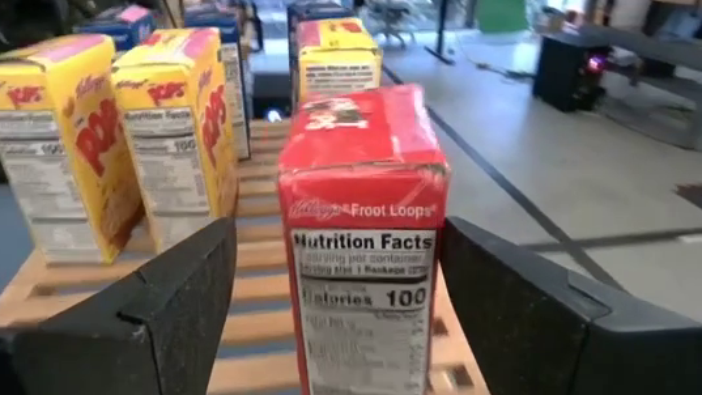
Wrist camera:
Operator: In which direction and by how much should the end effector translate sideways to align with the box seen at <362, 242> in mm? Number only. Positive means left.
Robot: -3
